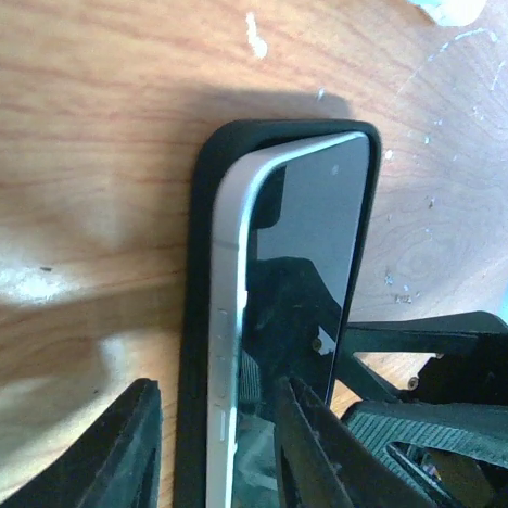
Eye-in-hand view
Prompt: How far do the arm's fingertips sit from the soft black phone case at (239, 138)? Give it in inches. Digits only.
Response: 2.3

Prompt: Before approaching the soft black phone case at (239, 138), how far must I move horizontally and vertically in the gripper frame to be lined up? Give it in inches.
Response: 0.2 to the right / 2.2 up

